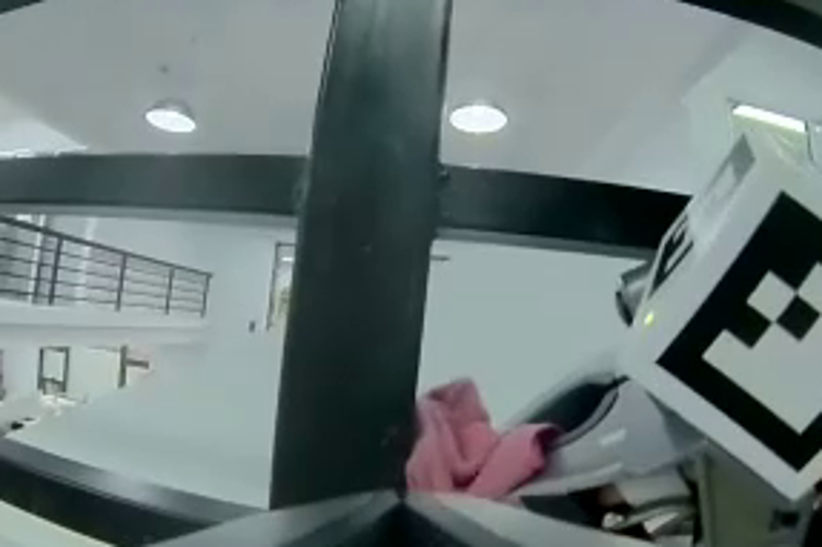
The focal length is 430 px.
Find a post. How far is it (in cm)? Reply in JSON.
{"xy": [370, 178], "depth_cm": 18.2}
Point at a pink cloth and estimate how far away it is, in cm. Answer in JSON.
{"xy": [499, 473], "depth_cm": 15.5}
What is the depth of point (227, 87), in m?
4.636
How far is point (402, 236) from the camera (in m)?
0.181
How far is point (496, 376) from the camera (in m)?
1.529
